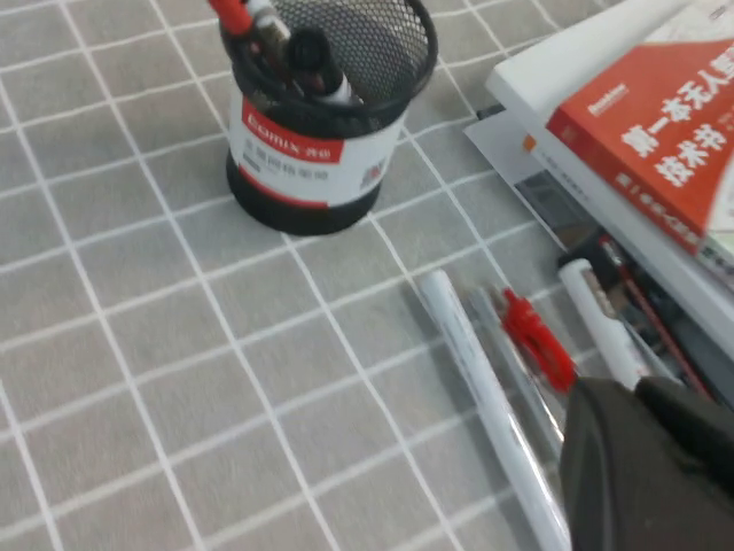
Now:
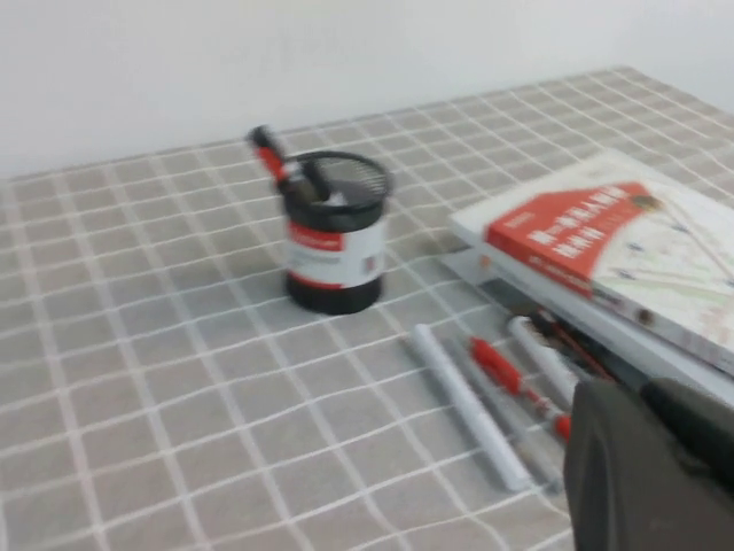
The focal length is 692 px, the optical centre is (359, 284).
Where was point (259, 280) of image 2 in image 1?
[187, 158]
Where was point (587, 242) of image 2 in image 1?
[703, 156]
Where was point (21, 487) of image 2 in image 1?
out of view
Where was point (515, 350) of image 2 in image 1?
[562, 309]
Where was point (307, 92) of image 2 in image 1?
out of view
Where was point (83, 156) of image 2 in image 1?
out of view
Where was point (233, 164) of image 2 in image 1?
out of view
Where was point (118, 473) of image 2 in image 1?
out of view
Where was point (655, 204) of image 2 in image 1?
out of view
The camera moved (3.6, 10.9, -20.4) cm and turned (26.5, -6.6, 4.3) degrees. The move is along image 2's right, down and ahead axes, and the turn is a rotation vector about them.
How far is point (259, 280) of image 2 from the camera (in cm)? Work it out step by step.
In image 1: (187, 158)
Lens distortion: small
Corrected for the turn = (187, 158) rotated by (-26.5, 6.6, -4.3) degrees = (271, 495)
Parallax in y = 495 − 280 = 215 px
Pixels from centre = 495 − 284 = 211 px
Depth = (focal length × move down − pixels from centre × move ahead) ÷ parallax = (692 × 10.9 − 211 × (-20.4)) ÷ 215 = (7542.8 − (-4304.4)) ÷ 215 = 11847.2 ÷ 215 = 55.1 cm
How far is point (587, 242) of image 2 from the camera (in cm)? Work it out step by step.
In image 1: (703, 156)
Lens distortion: small
Corrected for the turn = (703, 156) rotated by (-26.5, 6.6, -4.3) degrees = (817, 454)
Parallax in x = 817 − 587 = 230 px
Pixels from centre = 817 − 359 = 458 px
Depth = (focal length × move right − pixels from centre × move ahead) ÷ parallax = (692 × 3.6 − 458 × (-20.4)) ÷ 230 = (2491.2 − (-9343.2)) ÷ 230 = 11834.4 ÷ 230 = 51.5 cm
